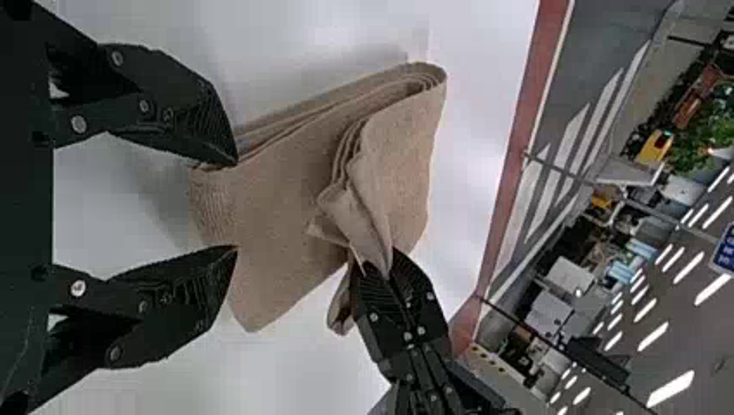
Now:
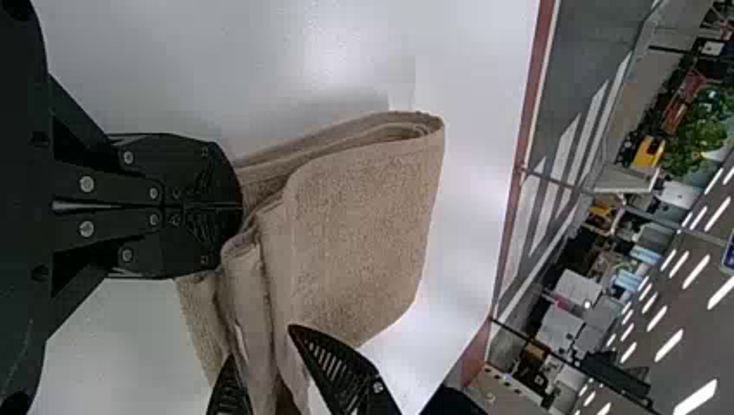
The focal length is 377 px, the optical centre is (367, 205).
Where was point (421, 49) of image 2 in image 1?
[422, 29]
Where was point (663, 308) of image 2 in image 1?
[652, 301]
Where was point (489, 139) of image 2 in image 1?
[484, 119]
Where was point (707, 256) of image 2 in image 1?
[700, 254]
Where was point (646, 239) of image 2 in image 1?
[643, 233]
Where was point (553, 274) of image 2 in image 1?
[547, 260]
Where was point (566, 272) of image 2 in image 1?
[560, 259]
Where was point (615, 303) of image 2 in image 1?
[606, 293]
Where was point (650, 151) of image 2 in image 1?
[657, 144]
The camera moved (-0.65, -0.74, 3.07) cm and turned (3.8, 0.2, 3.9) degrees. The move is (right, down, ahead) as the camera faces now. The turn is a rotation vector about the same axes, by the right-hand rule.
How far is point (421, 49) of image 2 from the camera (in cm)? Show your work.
In image 1: (422, 29)
Lens distortion: small
Without the rotation = (422, 29) rotated by (-3.8, -0.2, -3.9) degrees = (408, 55)
Disparity in x = 408 - 421 = -13 px
Pixels from centre = 408 - 367 = 41 px
Depth = (focal length * move right - pixels from centre * move ahead) / disparity = (377 * (-0.65) - 41 * 3.07) / (-13) = (-245.05 - 125.87) / (-13) = -370.92 / (-13) = 28.5 cm
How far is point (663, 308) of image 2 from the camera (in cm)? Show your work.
In image 1: (652, 301)
Lens distortion: small
Without the rotation = (652, 301) rotated by (-3.8, -0.2, -3.9) degrees = (662, 308)
Disparity in x = 662 - 663 = -1 px, too small to triangulate
Depth by eye ~ 778.5 cm
